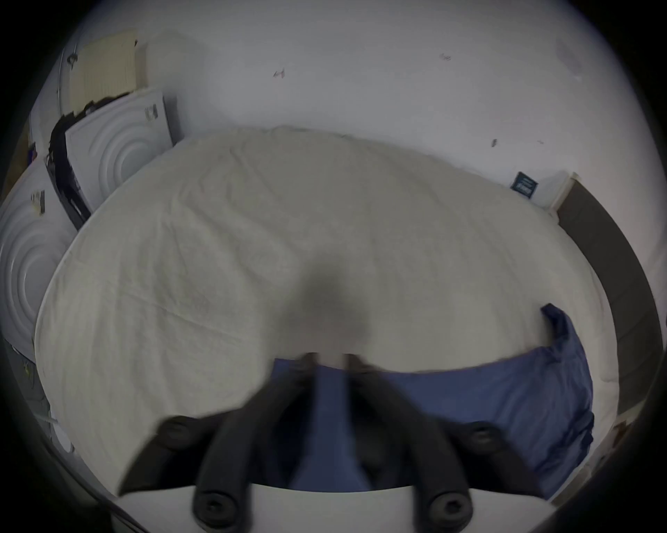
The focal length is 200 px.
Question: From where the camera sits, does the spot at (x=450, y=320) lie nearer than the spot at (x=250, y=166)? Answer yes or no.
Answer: yes

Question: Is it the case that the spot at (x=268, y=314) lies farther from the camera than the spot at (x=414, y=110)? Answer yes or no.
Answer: no

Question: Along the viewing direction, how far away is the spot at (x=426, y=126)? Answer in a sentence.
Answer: As far as I can tell, the spot at (x=426, y=126) is 635mm from the camera.

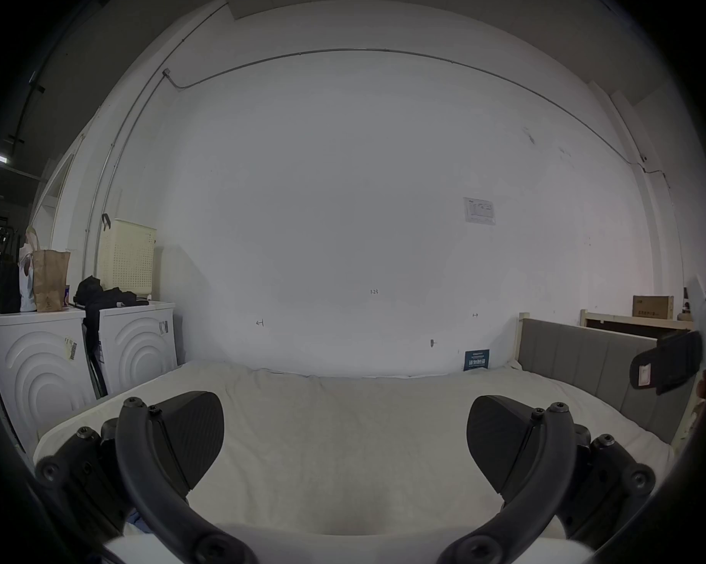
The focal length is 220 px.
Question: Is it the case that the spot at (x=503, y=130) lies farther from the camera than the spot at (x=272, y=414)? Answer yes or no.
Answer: yes

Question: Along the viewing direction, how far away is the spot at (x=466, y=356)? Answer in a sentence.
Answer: As far as I can tell, the spot at (x=466, y=356) is 1141mm from the camera.

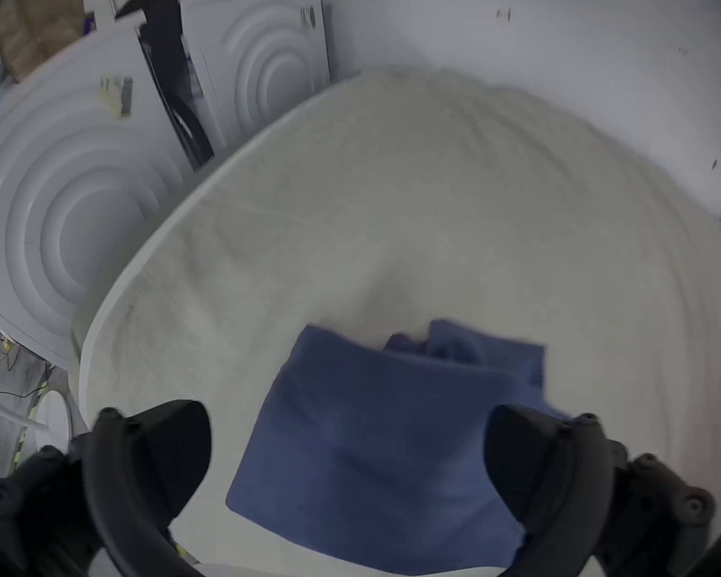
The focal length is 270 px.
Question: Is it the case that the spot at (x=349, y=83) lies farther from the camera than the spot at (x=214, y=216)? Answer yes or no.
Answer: yes

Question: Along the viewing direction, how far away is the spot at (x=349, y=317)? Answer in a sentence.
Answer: As far as I can tell, the spot at (x=349, y=317) is 248mm from the camera.

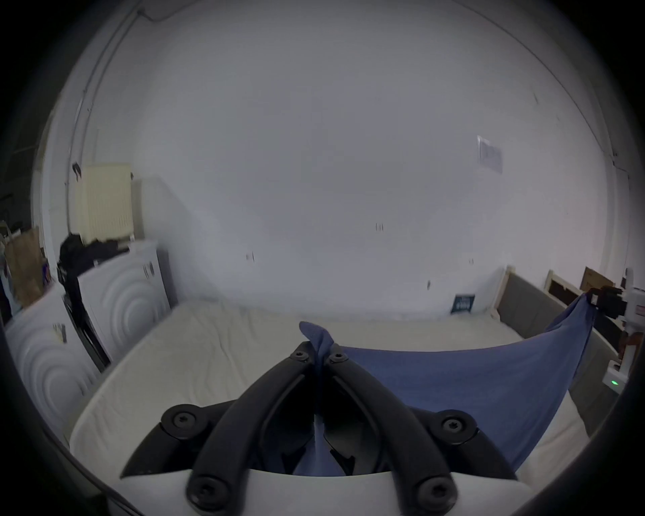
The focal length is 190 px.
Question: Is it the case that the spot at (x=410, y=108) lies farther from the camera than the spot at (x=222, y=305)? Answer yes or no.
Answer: no

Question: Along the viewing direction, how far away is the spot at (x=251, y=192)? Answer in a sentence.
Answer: As far as I can tell, the spot at (x=251, y=192) is 867mm from the camera.

